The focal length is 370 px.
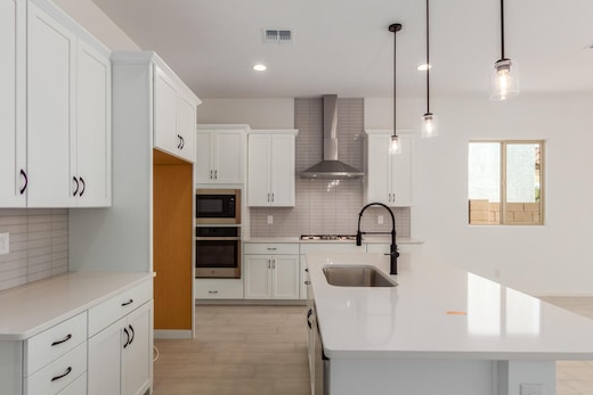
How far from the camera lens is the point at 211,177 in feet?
15.7

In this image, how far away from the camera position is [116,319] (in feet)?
6.69

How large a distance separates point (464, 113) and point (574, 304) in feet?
9.52

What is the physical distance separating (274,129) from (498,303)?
4.03 meters

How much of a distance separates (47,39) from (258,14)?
1663 mm

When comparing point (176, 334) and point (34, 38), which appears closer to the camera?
point (34, 38)

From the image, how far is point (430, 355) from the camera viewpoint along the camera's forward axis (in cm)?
112

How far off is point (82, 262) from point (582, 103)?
6.44m

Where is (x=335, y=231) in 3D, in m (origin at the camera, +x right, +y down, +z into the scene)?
(0.56, 0.49, 5.33)

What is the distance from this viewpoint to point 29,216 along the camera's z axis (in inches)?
86.2

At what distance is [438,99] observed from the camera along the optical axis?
541 cm

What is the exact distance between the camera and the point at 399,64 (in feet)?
13.6

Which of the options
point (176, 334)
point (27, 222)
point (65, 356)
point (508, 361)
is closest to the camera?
point (508, 361)

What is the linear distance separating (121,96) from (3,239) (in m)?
1.15

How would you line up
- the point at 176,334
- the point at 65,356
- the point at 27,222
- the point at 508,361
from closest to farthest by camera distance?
the point at 508,361
the point at 65,356
the point at 27,222
the point at 176,334

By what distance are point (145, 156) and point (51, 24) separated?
907 mm

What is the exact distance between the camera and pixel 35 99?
5.81ft

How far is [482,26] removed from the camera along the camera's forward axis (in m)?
3.30

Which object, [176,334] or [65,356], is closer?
[65,356]

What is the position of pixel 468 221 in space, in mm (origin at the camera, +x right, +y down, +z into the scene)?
(2453, 345, 5366)

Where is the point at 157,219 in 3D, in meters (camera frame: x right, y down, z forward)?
(-1.34, 0.21, 3.56)

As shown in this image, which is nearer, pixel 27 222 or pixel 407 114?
pixel 27 222

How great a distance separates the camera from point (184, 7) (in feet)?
9.60
